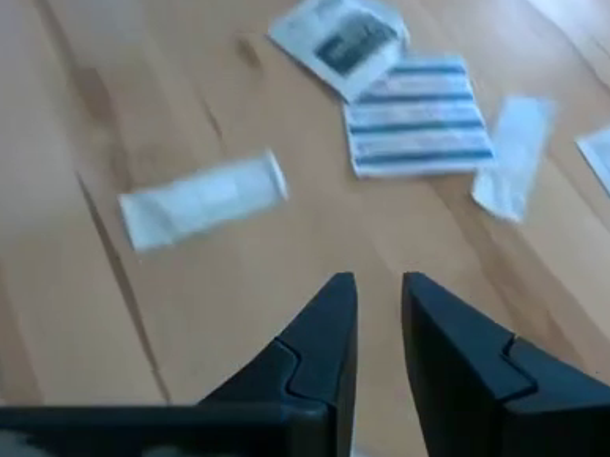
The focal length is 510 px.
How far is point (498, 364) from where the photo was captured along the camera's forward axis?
0.216 ft

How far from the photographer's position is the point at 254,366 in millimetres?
68

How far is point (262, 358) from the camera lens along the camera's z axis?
69mm

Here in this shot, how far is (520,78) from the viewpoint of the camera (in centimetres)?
22.9

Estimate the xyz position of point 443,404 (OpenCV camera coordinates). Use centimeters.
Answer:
(2.1, 2.7, 7.9)

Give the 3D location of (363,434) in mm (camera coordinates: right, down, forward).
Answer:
(19, 64, 162)

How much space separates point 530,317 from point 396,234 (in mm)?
57

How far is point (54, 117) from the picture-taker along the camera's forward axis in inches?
8.24

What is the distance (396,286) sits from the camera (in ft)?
0.60

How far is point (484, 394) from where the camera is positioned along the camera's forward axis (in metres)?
0.06

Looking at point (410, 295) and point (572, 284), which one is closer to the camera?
point (410, 295)

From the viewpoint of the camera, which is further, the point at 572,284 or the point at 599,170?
the point at 599,170

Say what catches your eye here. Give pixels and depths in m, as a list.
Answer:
- striped packet [418,115]: 0.216 m
- grey-patch packet [339,37]: 0.233 m

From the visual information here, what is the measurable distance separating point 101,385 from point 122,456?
0.14 meters

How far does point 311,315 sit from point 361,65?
169mm

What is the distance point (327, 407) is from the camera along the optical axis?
0.06 m

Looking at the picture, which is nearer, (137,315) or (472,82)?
(137,315)

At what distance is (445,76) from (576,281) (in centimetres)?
10.5
